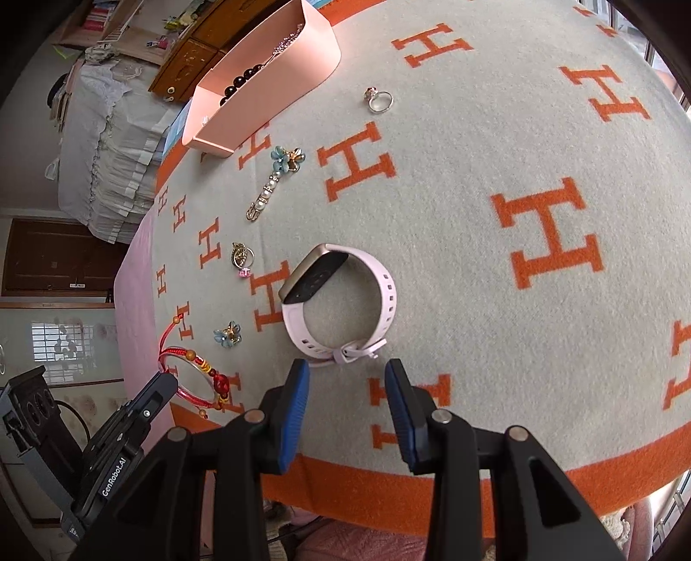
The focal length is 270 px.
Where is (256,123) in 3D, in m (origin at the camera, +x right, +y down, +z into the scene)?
(-0.082, -0.159, 0.193)

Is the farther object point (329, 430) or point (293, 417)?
point (329, 430)

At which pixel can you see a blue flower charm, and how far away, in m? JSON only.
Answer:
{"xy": [227, 333], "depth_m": 0.204}

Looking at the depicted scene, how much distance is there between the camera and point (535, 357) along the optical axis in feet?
0.305

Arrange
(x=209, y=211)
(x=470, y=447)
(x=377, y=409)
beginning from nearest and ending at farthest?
1. (x=470, y=447)
2. (x=377, y=409)
3. (x=209, y=211)

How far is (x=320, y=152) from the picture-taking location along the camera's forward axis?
15.9 cm

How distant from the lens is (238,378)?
21.0cm

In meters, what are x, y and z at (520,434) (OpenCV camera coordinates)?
(0.057, 0.045, 0.064)

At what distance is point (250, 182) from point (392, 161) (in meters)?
0.132

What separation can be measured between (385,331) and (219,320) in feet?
0.551

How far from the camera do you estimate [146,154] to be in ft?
3.061

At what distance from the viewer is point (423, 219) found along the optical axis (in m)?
0.123

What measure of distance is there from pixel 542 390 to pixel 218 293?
0.253m

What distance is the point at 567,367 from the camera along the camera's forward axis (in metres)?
0.084

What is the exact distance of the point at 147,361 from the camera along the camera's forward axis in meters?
0.806

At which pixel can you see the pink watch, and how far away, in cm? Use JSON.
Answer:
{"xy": [341, 302], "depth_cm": 15.0}

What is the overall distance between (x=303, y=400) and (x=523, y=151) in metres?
0.151

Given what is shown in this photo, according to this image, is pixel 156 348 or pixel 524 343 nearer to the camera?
pixel 524 343

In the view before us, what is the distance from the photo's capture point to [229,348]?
0.708ft
